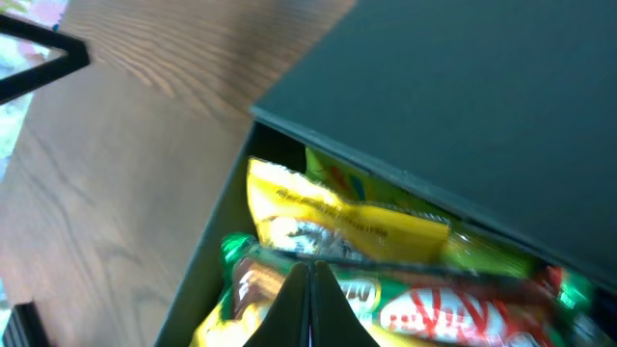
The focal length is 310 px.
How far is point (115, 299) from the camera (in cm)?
36.3
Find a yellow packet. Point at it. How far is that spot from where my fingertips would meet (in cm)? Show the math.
Where the fingertips would meet: at (305, 287), depth ≈ 9.5 cm
Yellow packet: at (309, 222), depth ≈ 16.3 cm
Ahead = object depth − fingertip depth = 16.3 − 9.5 = 6.8 cm
Right of the fingertips ≈ 0.2 cm
Down from the fingertips ≈ -0.9 cm
Distance = √(ahead² + right² + down²) = √(6.8² + 0.2² + (-0.9)²) = 6.9 cm
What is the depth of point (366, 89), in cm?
15.3
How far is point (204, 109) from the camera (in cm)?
33.2
